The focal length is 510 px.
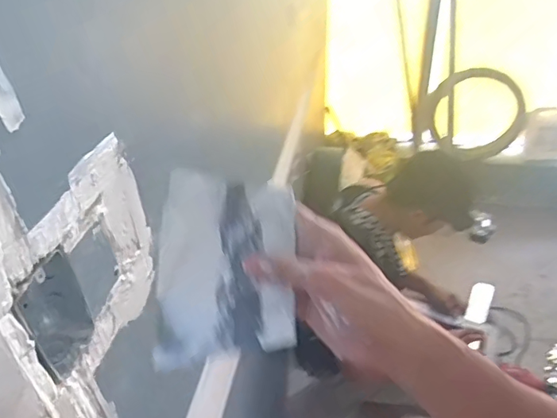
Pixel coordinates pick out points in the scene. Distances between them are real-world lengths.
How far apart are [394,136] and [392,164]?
0.465 m

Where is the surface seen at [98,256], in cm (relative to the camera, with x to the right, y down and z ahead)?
(-15.2, 4.0, 42.9)

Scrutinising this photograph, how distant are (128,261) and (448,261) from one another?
1.692m

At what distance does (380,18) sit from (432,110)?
0.434m

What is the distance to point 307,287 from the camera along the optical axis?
1.184ft

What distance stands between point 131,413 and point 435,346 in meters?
0.328

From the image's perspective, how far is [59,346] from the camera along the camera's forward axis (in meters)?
0.425

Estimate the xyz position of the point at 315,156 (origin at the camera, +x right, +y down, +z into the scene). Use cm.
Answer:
(12.0, -17.3, 166.3)

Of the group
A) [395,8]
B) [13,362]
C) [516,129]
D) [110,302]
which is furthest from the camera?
[516,129]

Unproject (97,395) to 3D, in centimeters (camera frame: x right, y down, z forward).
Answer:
(-16.2, 16.7, 45.5)

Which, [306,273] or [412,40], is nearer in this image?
[306,273]

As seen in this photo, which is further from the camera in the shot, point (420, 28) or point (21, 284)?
point (420, 28)

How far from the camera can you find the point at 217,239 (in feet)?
1.305

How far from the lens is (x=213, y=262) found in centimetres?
39.0

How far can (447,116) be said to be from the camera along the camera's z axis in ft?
6.866

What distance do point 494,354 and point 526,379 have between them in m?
0.114

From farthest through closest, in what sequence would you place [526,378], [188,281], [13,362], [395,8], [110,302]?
[395,8] → [526,378] → [110,302] → [188,281] → [13,362]

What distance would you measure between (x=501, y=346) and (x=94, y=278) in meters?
1.553

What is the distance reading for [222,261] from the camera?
15.43 inches

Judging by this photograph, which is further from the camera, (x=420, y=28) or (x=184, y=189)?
(x=420, y=28)

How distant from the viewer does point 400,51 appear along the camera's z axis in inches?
76.89

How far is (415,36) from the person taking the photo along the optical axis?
1996mm

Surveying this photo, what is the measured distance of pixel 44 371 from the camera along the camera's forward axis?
0.377 meters
